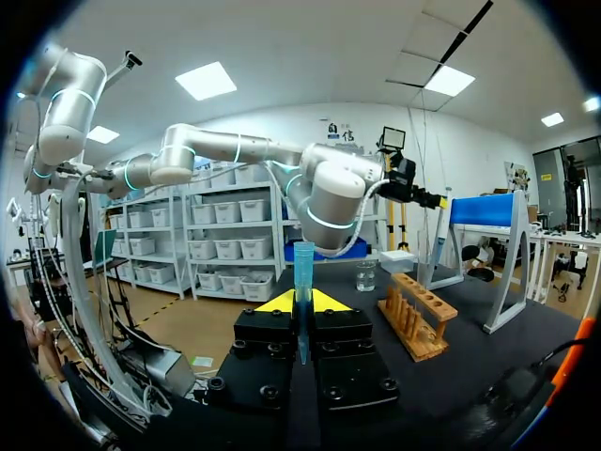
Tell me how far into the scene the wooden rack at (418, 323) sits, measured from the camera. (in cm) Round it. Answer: Around 26 cm.
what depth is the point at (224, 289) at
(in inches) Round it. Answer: It's roughly 82 in from the lens.
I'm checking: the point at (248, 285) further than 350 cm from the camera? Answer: Nope.
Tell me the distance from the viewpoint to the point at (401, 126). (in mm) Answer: I'd estimate 2476 mm.
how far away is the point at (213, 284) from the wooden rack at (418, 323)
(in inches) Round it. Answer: 93 in or so.
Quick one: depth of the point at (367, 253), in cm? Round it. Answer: Maybe 207 cm.
